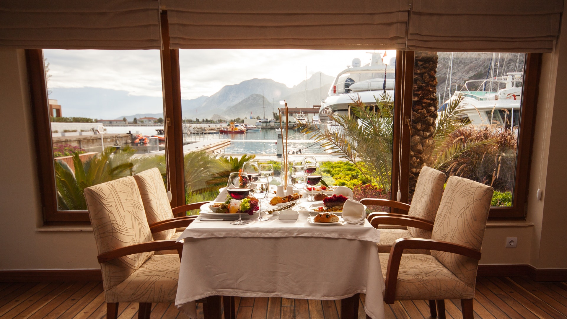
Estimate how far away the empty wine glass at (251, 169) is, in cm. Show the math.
Opposite edges: (250, 161), (250, 179)
Physical size ≈ 11.1 cm
Size in pixels = 179 - 161 = 18 px
Focal length ≈ 310 px
Depth = focal length × physical size / size in pixels = 310 × 11.1 / 18 = 191.2 cm
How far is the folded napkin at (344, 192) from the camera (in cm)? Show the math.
Opposite edges: (333, 191), (353, 197)
Physical size ≈ 12.2 cm
Size in pixels = √((353 - 333)² + (197 - 191)²) = 21 px
Depth = focal length × physical size / size in pixels = 310 × 12.2 / 21 = 180.1 cm
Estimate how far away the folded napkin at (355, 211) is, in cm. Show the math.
Opposite edges: (353, 199), (353, 224)
Physical size ≈ 11.6 cm
Size in pixels = 224 - 199 = 25 px
Depth = focal length × physical size / size in pixels = 310 × 11.6 / 25 = 143.8 cm
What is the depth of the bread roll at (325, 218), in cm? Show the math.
Opposite edges: (314, 218), (338, 218)
Physical size ≈ 11.6 cm
Size in pixels = 338 - 314 = 24 px
Depth = focal length × physical size / size in pixels = 310 × 11.6 / 24 = 149.8 cm
